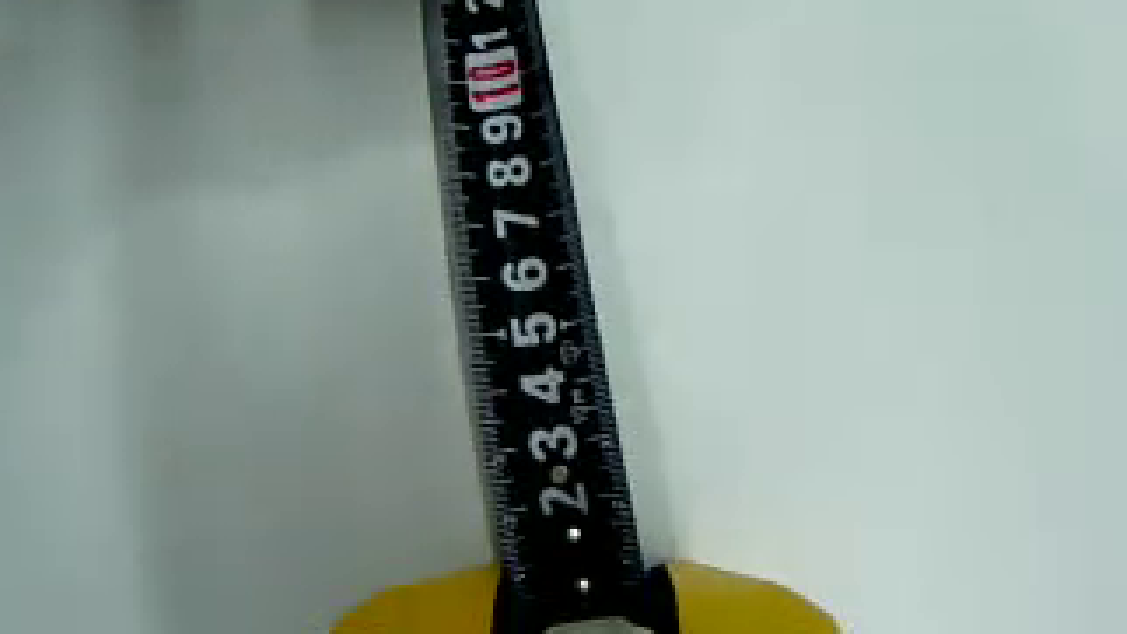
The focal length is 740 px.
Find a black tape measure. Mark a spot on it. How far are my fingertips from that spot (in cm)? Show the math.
Where the fingertips would meet: at (614, 558), depth ≈ 12.5 cm
Black tape measure: at (547, 429), depth ≈ 11.8 cm
Forward = object depth - fingertip depth = 11.8 - 12.5 = -0.7 cm
Right of the fingertips ≈ -1.1 cm
Down from the fingertips ≈ -2.8 cm
Total distance = √(forward² + right² + down²) = √((-0.7)² + (-1.1)² + (-2.8)²) = 3.1 cm
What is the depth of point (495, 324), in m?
0.122
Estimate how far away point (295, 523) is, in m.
0.130
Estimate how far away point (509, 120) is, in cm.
13.2
